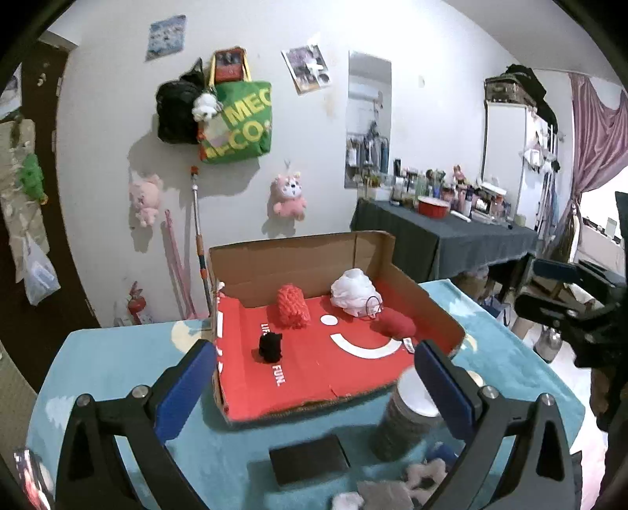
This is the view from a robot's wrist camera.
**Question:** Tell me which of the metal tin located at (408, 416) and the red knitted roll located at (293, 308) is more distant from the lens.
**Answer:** the red knitted roll

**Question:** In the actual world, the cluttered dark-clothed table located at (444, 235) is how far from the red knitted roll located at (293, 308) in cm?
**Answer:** ~71 centimetres

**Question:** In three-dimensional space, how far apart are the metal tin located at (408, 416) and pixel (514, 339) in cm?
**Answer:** ~40 centimetres

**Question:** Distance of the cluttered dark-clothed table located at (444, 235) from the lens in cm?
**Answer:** ~83 centimetres

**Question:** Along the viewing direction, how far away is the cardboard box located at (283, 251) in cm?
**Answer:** ~44 centimetres

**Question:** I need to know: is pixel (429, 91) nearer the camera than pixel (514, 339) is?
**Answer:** no

